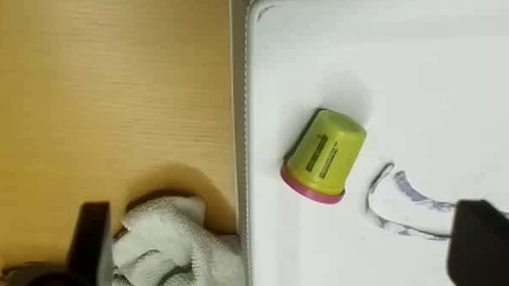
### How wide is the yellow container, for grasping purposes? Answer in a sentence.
It's about 4.4 centimetres across.

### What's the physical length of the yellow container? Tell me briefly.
around 6.6 centimetres

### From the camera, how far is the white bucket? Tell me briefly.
43.8 centimetres.

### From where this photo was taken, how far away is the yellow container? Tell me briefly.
Maybe 45.3 centimetres.

